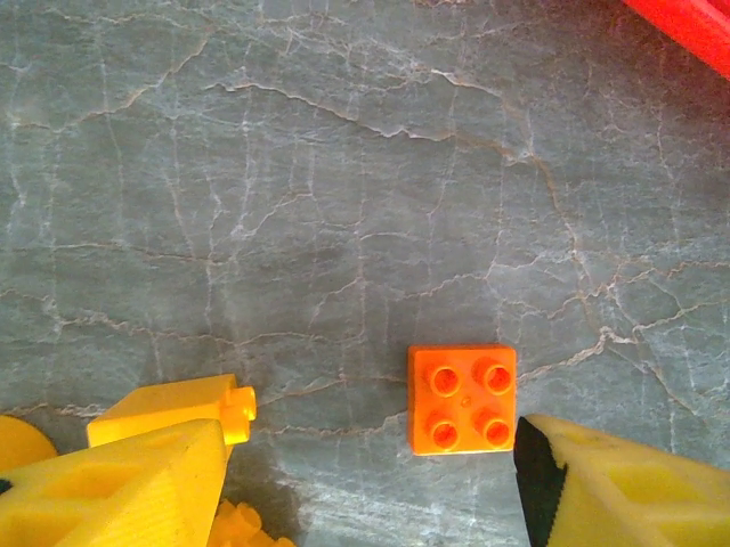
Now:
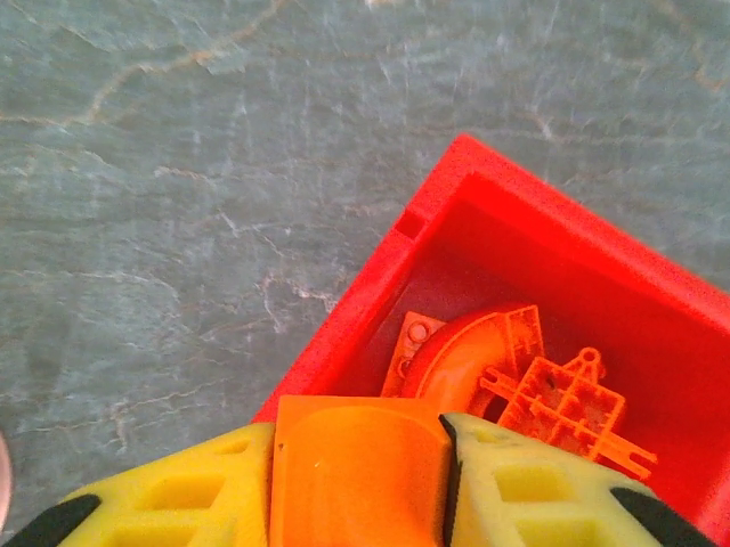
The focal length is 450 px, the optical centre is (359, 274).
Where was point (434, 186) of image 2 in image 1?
out of view
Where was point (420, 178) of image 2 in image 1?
out of view
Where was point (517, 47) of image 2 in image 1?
out of view
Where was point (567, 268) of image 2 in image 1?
out of view
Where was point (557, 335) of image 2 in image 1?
out of view
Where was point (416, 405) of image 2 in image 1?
moved
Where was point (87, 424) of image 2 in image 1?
out of view
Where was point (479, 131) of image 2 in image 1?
out of view
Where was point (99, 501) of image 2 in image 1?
on the gripper
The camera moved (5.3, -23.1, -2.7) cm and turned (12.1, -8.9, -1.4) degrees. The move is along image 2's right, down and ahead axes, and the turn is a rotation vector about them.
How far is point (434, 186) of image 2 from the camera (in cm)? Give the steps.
Same point in image 1: out of view, so can't triangulate
Estimated depth: about 13.6 cm
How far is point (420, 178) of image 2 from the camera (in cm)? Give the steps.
Same point in image 1: out of view, so can't triangulate
Estimated depth: about 22.0 cm
